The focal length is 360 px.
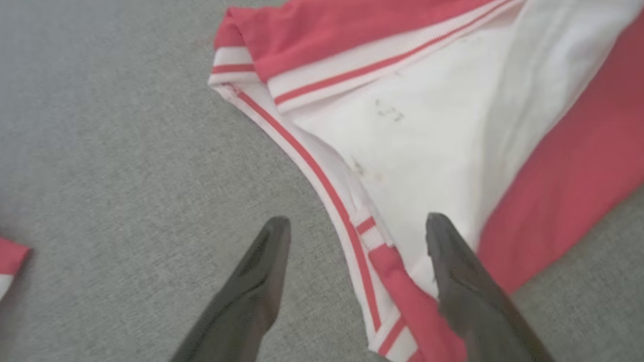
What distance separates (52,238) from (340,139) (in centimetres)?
14.7

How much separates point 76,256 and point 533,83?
208mm

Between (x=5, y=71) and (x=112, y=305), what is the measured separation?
0.623 feet

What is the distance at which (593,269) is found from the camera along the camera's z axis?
12.9 centimetres

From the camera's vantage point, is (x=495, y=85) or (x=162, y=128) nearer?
(x=495, y=85)

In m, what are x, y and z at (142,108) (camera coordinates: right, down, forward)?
(-0.094, -0.038, 0.197)

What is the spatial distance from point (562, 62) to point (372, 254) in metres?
0.10

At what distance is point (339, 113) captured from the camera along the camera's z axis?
149 millimetres

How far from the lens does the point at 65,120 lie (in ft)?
0.68

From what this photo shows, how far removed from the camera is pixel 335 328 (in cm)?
13.7

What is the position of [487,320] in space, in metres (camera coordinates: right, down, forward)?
(0.034, 0.029, 0.068)

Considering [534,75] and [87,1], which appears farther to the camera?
[87,1]

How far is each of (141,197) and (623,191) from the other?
212mm

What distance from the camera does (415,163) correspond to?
13.2 cm

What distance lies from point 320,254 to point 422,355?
55 millimetres

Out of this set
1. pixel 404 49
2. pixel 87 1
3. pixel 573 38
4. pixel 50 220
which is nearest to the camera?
pixel 573 38

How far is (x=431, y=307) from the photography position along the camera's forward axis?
0.395ft

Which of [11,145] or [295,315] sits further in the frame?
[11,145]

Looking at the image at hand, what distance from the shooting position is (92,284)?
163mm

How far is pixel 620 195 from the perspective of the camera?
0.430 feet

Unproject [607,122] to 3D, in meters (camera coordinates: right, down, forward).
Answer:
(0.121, -0.025, 0.139)

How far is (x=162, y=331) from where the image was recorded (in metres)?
0.15

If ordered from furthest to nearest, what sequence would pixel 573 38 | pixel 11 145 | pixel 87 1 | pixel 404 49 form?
pixel 87 1
pixel 11 145
pixel 404 49
pixel 573 38
